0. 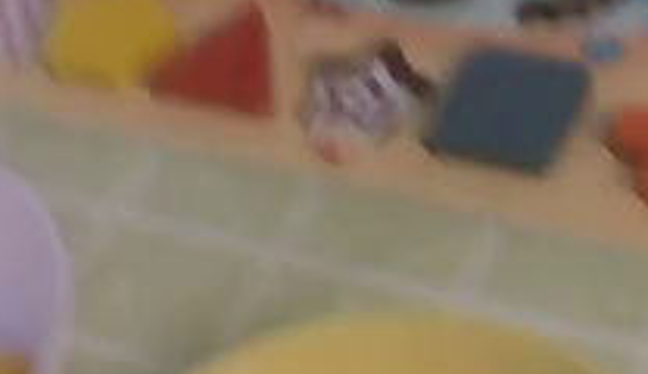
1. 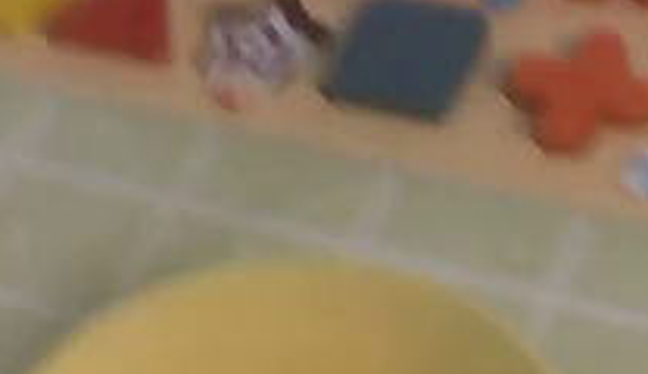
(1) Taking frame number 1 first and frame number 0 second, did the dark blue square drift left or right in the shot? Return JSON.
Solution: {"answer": "right"}
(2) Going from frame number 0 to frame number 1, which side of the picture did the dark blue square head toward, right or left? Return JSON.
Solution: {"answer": "left"}
